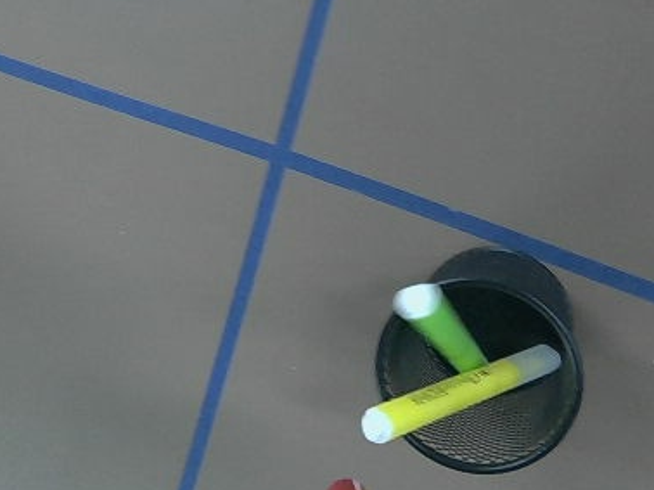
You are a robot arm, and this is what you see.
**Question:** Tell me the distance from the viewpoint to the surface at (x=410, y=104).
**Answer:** 439 millimeters

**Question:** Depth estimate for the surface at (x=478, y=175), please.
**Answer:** 434 millimeters

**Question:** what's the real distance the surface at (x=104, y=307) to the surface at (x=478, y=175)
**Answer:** 250 millimeters

